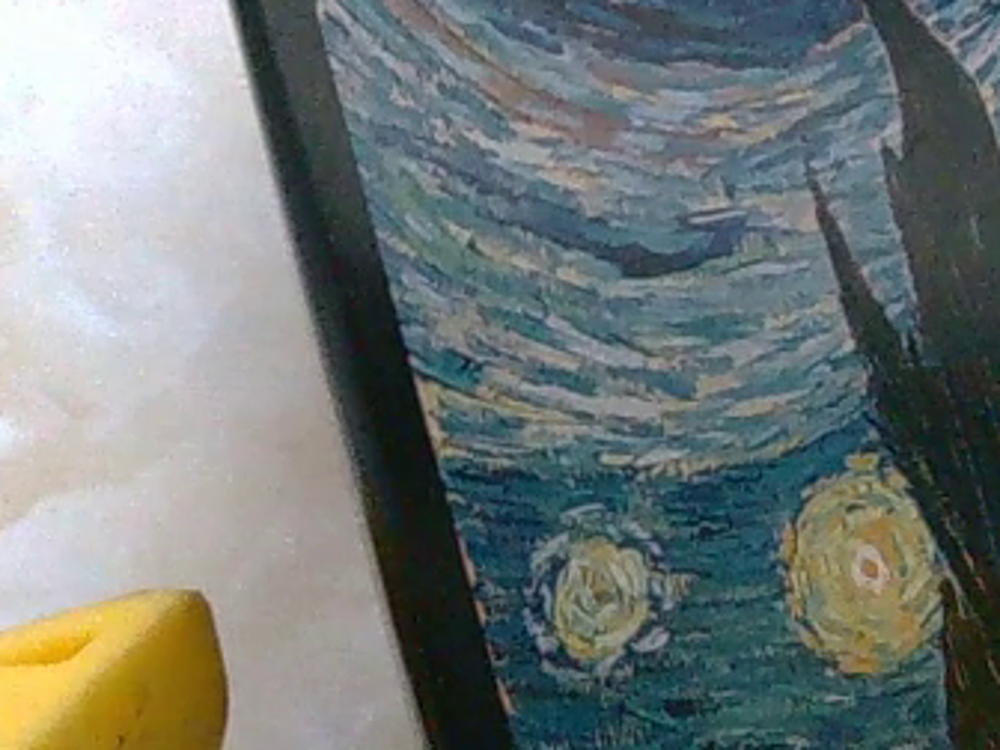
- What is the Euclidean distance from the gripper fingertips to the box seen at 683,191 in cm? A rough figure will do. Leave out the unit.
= 4
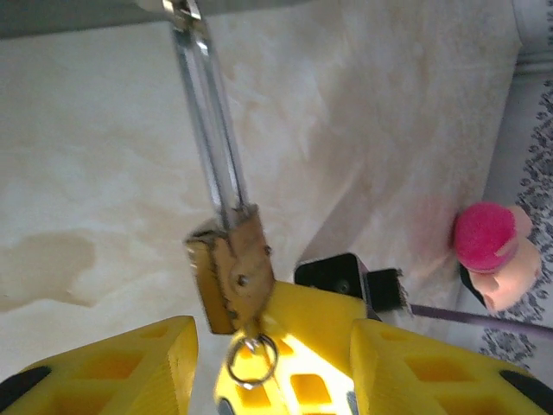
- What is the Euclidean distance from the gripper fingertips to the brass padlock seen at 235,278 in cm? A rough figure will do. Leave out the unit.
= 2
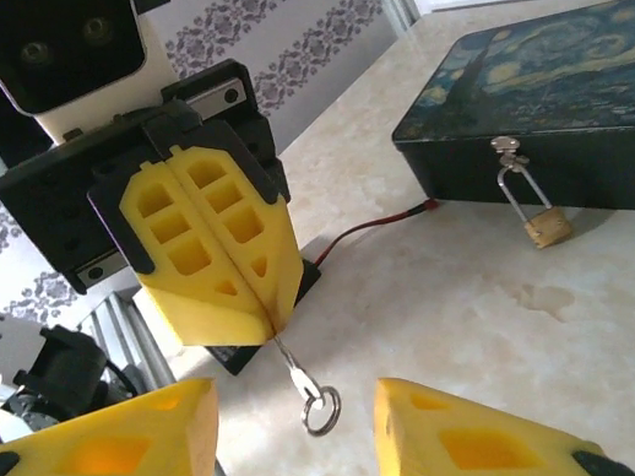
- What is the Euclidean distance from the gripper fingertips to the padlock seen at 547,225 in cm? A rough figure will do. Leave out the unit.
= 36
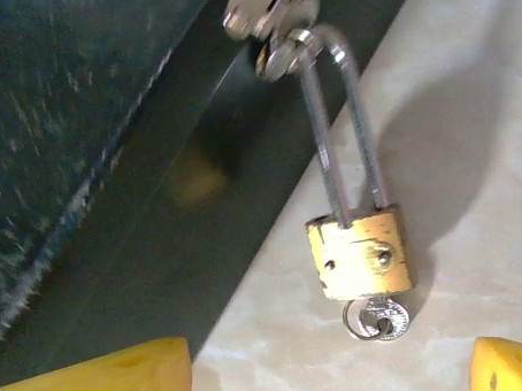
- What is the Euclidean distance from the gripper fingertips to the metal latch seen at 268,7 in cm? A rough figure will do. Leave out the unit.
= 8
